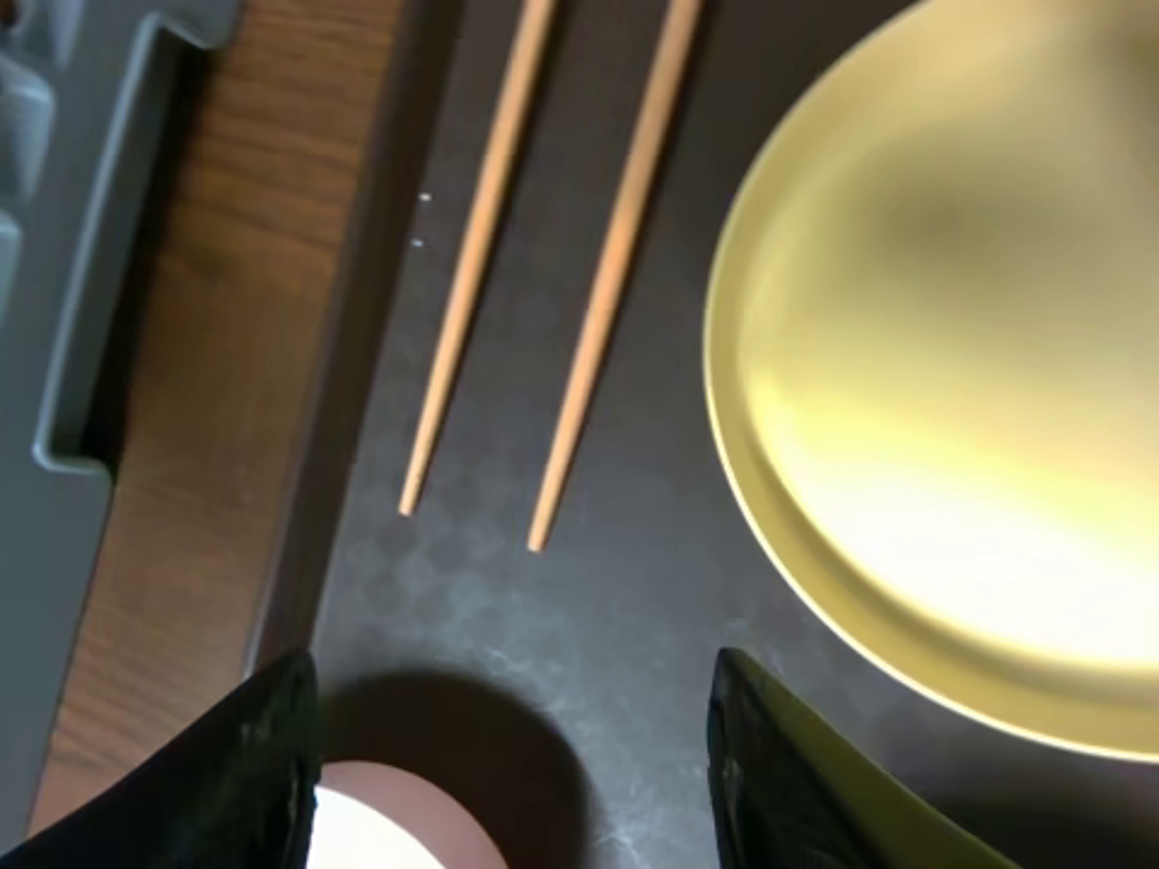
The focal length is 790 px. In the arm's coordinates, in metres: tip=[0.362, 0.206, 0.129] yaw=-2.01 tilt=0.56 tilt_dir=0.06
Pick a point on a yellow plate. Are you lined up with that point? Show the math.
Yellow plate: pixel (998, 310)
Where the gripper would land: (644, 580)
Gap right in the picture ≈ 0.090 m
Gap up in the picture ≈ 0.072 m
Picture right, in the arm's axes = (cos(yaw), sin(yaw)) = (cos(-2.01), sin(-2.01)) = (-0.425, -0.905)
Picture up, in the arm's axes = (-sin(yaw), cos(yaw)) = (0.905, -0.425)
Move = gap right * picture right + gap up * picture up = 0.090 * (-0.425, -0.905) + 0.072 * (0.905, -0.425) = (0.027, -0.112) m
Goal = tip + move = (0.362, 0.206) + (0.027, -0.112) = (0.389, 0.094) m
Length of the move = sqrt(0.027^2 + (-0.112)^2) = 0.115 m
Lined up (within 0.02 m)? 0.115 >= 0.02, so no
